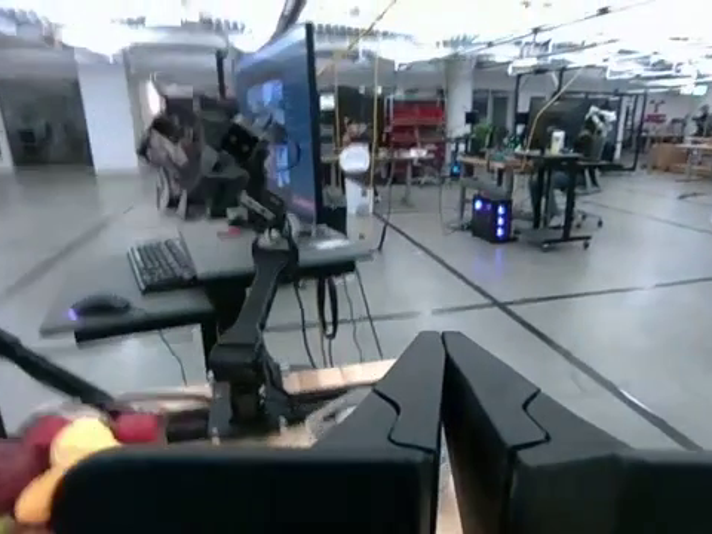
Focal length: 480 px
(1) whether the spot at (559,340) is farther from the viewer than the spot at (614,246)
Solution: no
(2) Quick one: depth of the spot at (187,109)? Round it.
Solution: 0.6m
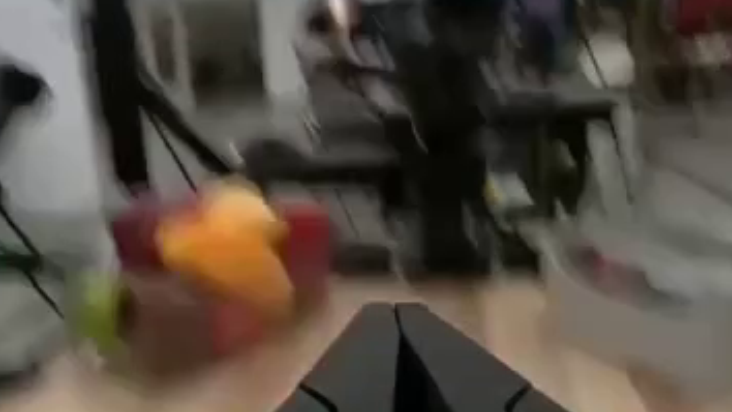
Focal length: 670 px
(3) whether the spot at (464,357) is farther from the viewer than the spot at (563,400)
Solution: no
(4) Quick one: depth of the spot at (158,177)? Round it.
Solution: 0.8m
